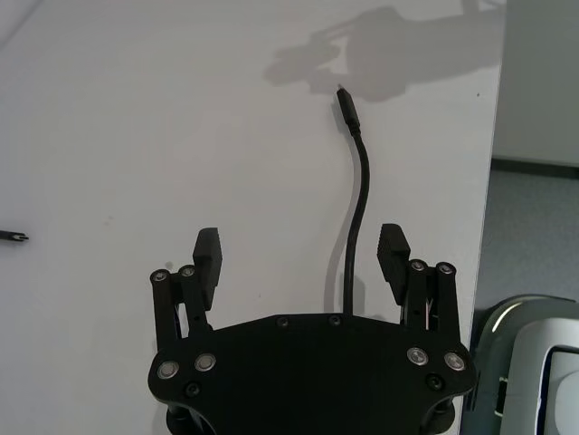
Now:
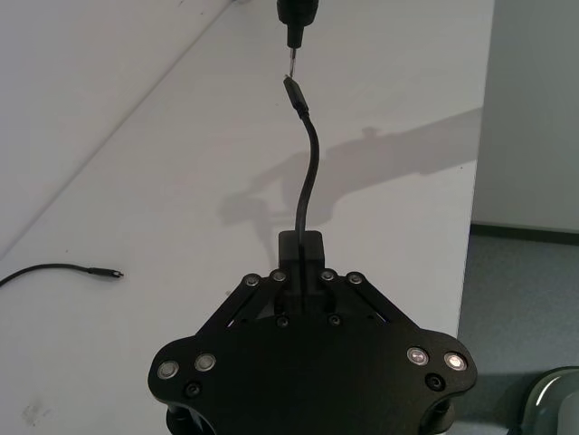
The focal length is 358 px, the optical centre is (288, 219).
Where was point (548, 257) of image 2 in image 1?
[514, 187]
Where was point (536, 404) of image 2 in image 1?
[493, 331]
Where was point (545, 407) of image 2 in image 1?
[502, 334]
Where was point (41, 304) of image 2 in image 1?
out of view
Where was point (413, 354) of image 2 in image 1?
on the gripper
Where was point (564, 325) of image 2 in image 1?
[522, 254]
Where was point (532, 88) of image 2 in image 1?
out of view
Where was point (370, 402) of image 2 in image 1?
on the gripper
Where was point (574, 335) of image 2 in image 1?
[530, 263]
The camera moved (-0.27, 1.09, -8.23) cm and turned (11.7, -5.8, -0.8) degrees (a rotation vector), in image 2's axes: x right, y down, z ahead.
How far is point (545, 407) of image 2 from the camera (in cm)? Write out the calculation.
Same point in image 1: (502, 334)
Lens distortion: small
Without the rotation = (502, 334) rotated by (-11.7, 5.8, 0.8) degrees = (577, 438)
Disparity in x = 577 - 545 = 32 px
Pixels from centre = 577 - 288 = 289 px
Depth = (focal length * move right - pixels from centre * move ahead) / disparity = (358 * (-0.27) - 289 * (-8.23)) / 32 = (-96.66 - (-2378.47)) / 32 = 2281.81 / 32 = 71.3 cm
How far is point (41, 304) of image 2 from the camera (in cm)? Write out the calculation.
Same point in image 1: out of view, so can't triangulate
Depth by eye: about 36.7 cm
